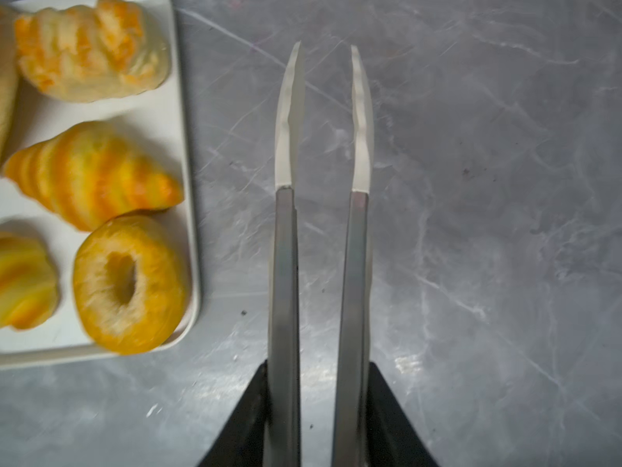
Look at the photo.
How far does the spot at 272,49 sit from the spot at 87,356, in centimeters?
Roughly 29.5 cm.
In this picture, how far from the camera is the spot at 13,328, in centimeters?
Roughly 22.1 cm.
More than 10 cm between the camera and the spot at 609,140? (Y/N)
Y.
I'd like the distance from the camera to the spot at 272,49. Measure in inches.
Roughly 9.2 in.
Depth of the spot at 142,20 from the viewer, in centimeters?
Roughly 19.9 cm.
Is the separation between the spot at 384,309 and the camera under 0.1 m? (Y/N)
N.
